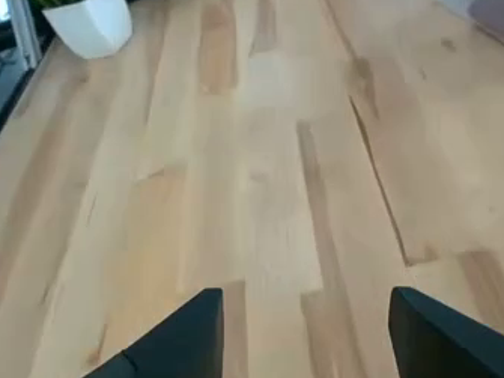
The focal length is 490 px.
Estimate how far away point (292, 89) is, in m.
0.403
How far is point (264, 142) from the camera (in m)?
0.366
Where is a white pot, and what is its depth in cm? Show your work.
Location: (94, 21)
Opposite edges: (62, 40), (127, 8)
Size in the image = √((127 - 62)² + (40 - 8)²) = 72 px
Physical size ≈ 8.4 cm
Distance from the camera = focal length × physical size / size in the image = 490 × 8.4 / 72 = 57.2 cm
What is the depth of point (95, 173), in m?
0.411
